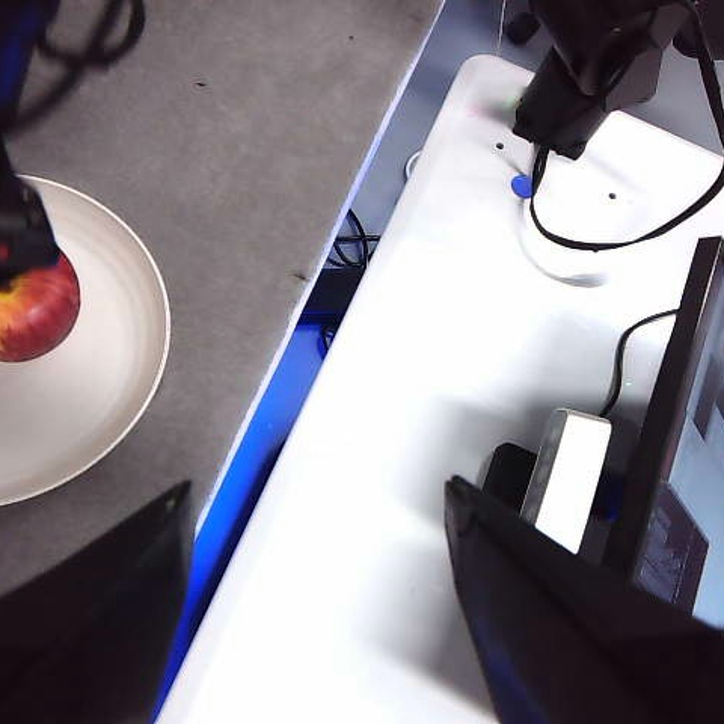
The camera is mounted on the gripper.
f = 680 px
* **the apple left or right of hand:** left
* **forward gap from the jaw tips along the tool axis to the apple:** 234 millimetres
